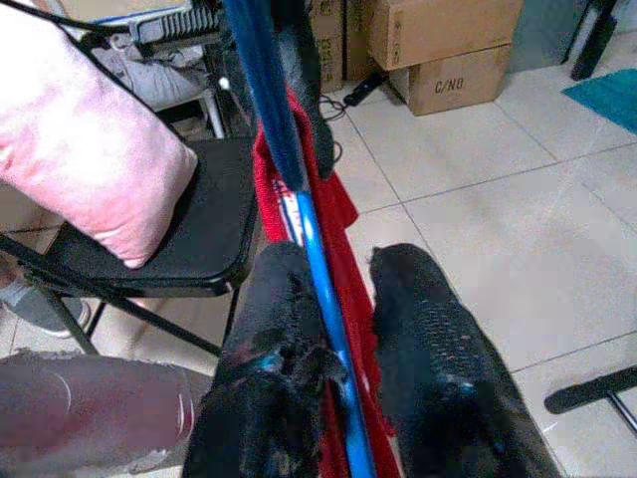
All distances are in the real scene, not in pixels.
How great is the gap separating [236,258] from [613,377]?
2.703 feet

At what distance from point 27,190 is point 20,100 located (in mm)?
129

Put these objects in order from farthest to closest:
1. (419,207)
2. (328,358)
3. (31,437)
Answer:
(419,207)
(31,437)
(328,358)

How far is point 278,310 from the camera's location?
70 millimetres

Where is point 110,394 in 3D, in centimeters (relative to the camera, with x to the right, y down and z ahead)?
(-17.0, 13.4, 33.1)

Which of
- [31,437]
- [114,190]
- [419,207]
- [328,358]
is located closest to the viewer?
[328,358]

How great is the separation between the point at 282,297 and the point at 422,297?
2.5 cm

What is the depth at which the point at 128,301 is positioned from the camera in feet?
2.321

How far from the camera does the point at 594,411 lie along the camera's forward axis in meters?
0.822

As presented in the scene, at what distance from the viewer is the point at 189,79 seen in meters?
1.288

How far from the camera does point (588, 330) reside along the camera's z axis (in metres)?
0.937

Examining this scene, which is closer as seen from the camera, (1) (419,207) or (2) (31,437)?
(2) (31,437)

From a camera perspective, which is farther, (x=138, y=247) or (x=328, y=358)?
(x=138, y=247)

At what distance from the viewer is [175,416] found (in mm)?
379

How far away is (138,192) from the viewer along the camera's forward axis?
0.682 metres

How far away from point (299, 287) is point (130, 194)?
671 millimetres

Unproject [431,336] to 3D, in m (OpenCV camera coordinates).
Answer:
(0.019, 0.017, 0.064)

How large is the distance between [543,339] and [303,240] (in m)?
1.016

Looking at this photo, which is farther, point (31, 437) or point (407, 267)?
point (31, 437)

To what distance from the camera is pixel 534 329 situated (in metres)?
0.949

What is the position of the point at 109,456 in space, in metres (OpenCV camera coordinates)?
(-0.165, 0.179, 0.320)

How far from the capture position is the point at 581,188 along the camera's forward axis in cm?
123.6

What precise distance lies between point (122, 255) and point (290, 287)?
0.703 meters
